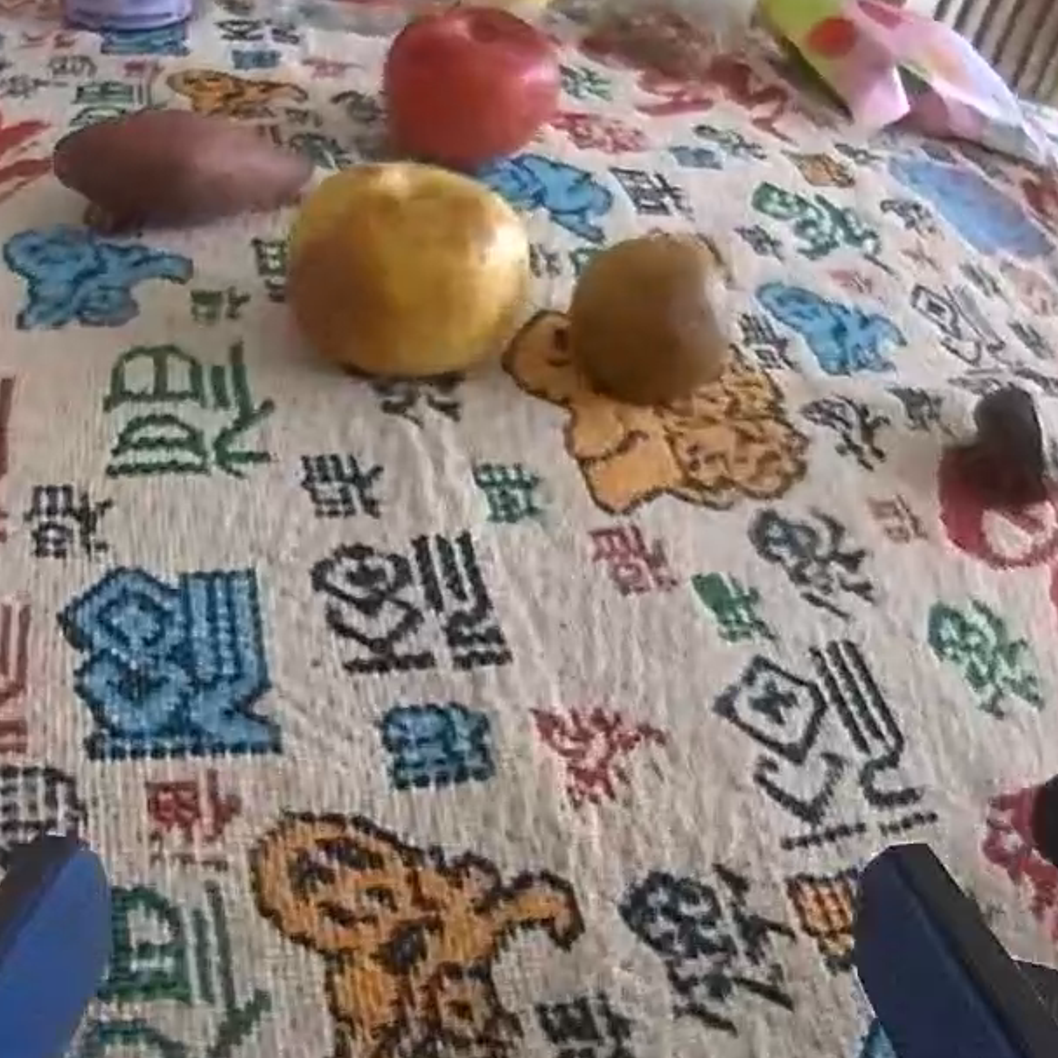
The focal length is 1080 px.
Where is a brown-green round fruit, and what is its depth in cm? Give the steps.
Location: (647, 323)
Edges: (650, 234), (650, 403)
Apparent size = 403 − 234 = 169 px
True size ≈ 4.8 cm
Distance = focal length × true size ÷ apparent size = 1080 × 4.8 ÷ 169 = 30.7 cm
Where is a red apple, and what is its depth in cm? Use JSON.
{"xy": [473, 88], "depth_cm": 36.1}
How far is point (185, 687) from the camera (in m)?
0.215
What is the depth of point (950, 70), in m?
0.533
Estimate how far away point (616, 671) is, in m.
0.241
